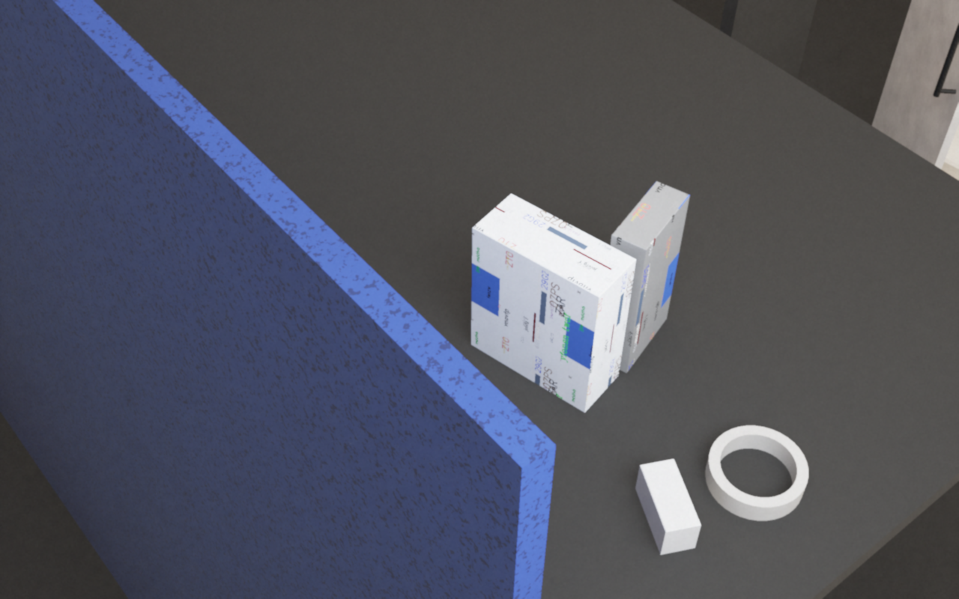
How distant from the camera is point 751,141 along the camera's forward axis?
1586 mm

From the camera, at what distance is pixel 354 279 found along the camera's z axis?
2.020 feet

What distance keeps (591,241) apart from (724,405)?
24.4 centimetres

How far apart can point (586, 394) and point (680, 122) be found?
50.8cm

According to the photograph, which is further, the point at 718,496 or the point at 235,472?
the point at 718,496

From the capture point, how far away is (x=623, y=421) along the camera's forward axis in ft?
4.182

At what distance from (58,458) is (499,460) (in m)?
1.622

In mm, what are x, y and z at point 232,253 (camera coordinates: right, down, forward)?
(-148, -28, 728)

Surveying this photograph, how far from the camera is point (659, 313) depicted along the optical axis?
1333 mm

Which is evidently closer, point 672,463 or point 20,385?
point 672,463

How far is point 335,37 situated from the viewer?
1.730m

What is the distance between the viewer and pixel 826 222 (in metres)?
1.483

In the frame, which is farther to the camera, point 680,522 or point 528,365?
point 528,365

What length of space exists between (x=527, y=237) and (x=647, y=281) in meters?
0.134

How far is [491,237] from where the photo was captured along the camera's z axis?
3.942ft

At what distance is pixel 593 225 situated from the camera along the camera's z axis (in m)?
1.474

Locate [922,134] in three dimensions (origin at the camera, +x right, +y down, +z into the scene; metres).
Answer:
(0.822, -0.307, 2.262)
